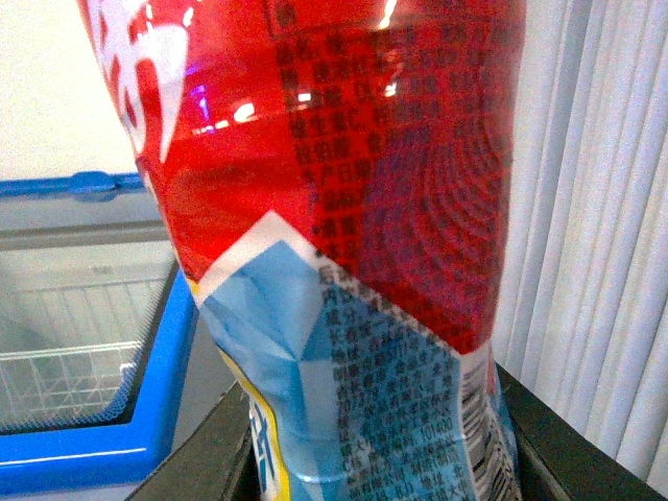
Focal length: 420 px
> What is the true 3D distance from the surface at (578, 209) to the surface at (152, 425) (mm)?
484
> Find the distance between the surface at (152, 425) and the camera. (Unit: mm)
287
> Does the surface at (578, 209) fall at a range of less than 300 millimetres from the camera?
no
> is the surface at (547, 303) nearer to camera compared to the surface at (528, 405)
no
> How far is the surface at (183, 329) away from the surface at (528, 405) (mm)?
340
